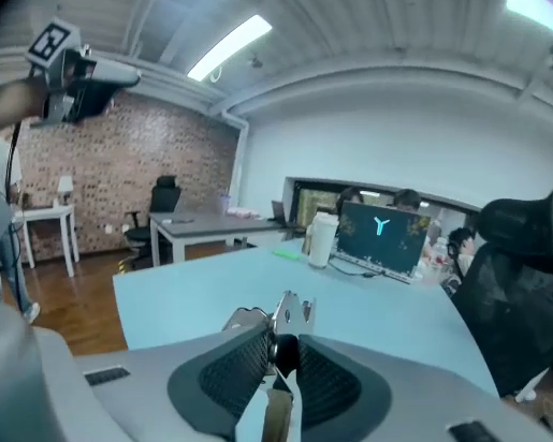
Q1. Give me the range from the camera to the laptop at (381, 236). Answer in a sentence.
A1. That's 0.57 m.

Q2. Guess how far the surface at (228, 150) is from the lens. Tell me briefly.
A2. 2.89 m.

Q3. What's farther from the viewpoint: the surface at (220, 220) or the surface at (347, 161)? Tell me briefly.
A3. The surface at (347, 161), I'd say.

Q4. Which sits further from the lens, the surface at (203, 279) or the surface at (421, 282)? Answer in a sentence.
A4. The farther one is the surface at (421, 282).

